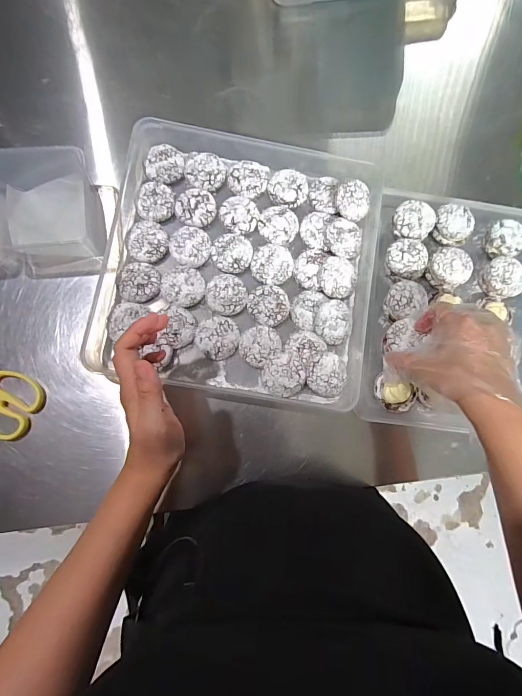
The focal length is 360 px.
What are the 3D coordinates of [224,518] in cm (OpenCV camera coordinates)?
(-3.7, 17.6, 36.7)

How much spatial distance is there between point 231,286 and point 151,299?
0.094m

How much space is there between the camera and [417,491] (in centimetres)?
118.7

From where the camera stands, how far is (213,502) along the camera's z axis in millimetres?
374

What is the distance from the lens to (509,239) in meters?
0.438

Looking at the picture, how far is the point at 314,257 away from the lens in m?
0.428

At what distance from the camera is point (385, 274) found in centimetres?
44.3

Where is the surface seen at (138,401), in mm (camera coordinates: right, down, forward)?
(-93, 41, 271)

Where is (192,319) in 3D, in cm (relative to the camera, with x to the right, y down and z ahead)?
(-7.9, -3.3, 41.2)

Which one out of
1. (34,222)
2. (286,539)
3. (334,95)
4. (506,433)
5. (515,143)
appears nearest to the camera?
(506,433)

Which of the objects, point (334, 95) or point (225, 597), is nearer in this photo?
point (225, 597)

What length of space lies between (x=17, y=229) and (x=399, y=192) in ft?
1.511

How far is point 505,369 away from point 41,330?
1.555 ft

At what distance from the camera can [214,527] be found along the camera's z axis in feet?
1.177

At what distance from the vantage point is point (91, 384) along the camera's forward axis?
40.8 cm

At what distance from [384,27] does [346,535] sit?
27.91 inches

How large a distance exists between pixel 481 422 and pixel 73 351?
0.419 metres

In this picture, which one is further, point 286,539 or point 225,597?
point 286,539

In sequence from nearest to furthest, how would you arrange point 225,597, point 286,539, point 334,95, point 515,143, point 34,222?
point 225,597, point 286,539, point 34,222, point 515,143, point 334,95

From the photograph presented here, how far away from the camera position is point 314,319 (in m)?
0.414

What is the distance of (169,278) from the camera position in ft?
1.352

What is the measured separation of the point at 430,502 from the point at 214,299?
116.0cm
